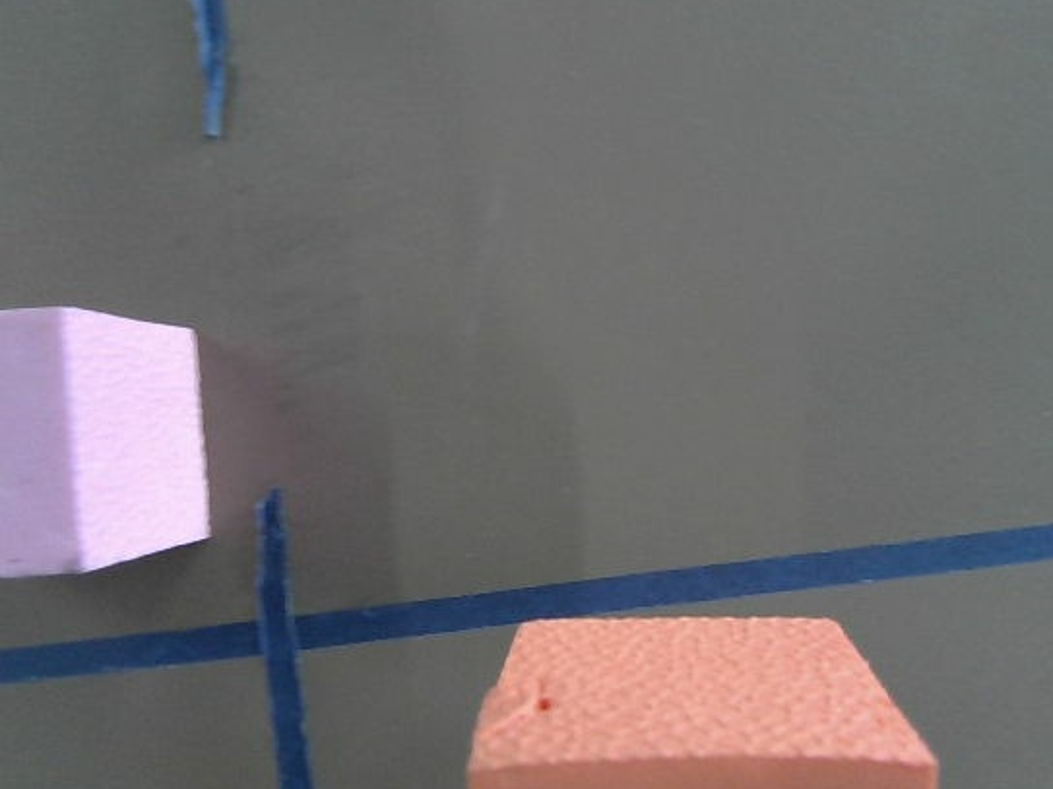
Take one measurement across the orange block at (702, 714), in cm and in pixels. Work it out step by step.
True size: about 5.4 cm
Edges: (479, 714), (902, 714)
Apparent size = 902 - 479 = 423 px
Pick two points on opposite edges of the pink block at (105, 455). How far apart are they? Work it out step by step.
True size: about 5.9 cm
Edges: (105, 315), (105, 567)
Apparent size = 567 - 315 = 252 px
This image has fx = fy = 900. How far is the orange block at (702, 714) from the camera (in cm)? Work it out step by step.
Depth = focal length * true size / apparent size = 900 * 5.4 / 423 = 11.5 cm
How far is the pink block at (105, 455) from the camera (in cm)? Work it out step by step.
Depth = focal length * true size / apparent size = 900 * 5.9 / 252 = 21.1 cm
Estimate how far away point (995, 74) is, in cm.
26.5
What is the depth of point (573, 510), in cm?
25.7
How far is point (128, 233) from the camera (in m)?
0.26
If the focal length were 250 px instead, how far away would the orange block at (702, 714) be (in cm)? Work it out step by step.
Depth = focal length * true size / apparent size = 250 * 5.4 / 423 = 3.2 cm
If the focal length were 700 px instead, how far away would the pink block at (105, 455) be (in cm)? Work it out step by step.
Depth = focal length * true size / apparent size = 700 * 5.9 / 252 = 16.4 cm
